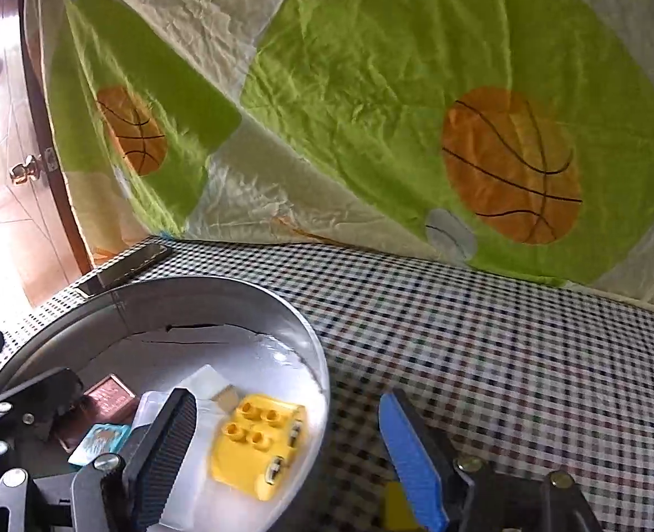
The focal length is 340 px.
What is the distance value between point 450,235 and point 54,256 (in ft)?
2.91

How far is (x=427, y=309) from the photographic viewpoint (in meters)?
0.32

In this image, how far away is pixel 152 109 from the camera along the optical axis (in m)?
0.41

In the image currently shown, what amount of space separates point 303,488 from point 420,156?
1.016 ft

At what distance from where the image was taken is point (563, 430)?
0.597 feet

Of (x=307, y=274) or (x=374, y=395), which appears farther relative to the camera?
(x=307, y=274)

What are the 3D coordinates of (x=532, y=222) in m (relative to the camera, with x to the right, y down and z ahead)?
(0.217, -0.051, 0.310)

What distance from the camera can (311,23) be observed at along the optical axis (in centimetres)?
28.6

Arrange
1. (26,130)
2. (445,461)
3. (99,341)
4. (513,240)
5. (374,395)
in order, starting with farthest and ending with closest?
(26,130)
(513,240)
(99,341)
(374,395)
(445,461)

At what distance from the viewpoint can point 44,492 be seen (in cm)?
4.7

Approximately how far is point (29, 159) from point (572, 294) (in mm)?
997

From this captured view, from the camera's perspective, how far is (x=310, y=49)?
30.4cm

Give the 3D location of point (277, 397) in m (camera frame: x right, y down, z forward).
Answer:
(-0.034, 0.091, 0.224)

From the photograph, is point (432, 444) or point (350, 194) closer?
point (432, 444)

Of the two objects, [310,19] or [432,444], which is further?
[310,19]

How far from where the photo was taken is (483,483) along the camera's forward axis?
0.200ft

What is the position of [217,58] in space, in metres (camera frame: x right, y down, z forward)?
(-0.123, -0.257, 0.345)

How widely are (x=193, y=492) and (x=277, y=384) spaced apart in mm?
105

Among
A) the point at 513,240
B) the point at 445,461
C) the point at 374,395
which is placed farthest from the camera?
the point at 513,240

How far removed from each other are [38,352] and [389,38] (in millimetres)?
432

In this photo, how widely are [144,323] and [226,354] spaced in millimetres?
94

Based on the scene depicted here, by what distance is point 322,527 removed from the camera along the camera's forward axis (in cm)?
14.7

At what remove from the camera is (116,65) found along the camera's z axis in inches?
15.08
